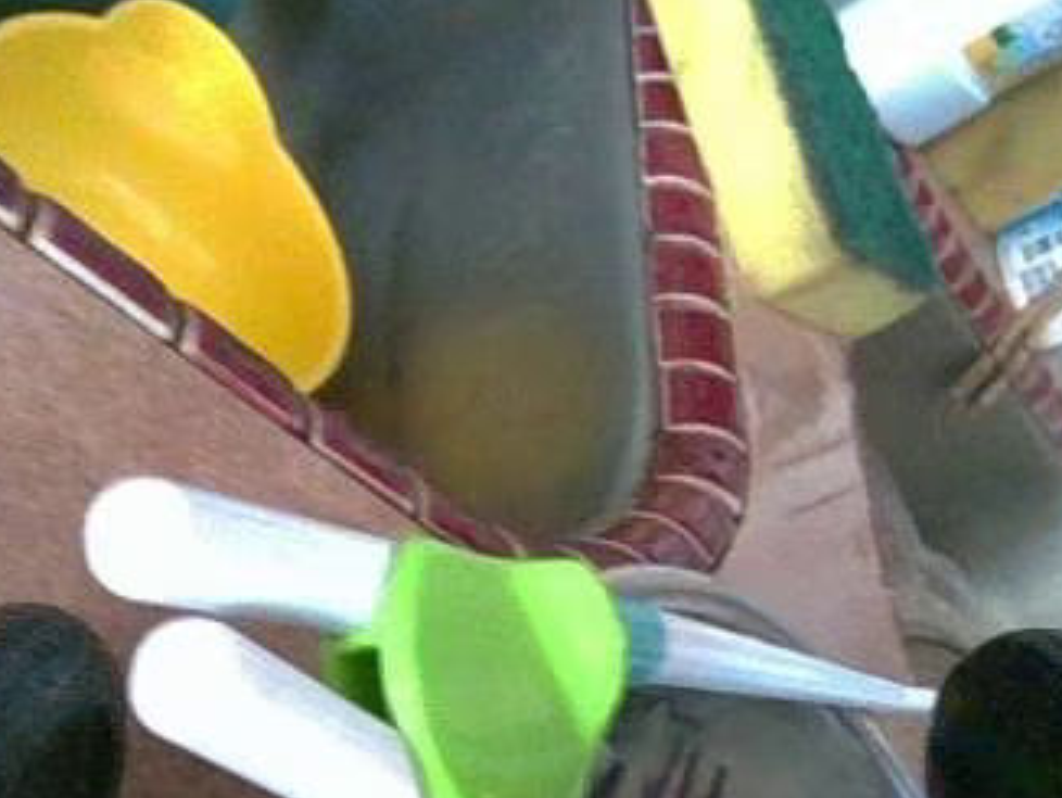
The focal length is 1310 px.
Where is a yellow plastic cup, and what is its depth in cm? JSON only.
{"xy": [131, 115], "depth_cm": 32.3}
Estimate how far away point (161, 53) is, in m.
0.333
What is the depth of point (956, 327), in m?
0.583
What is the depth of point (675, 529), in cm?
24.8
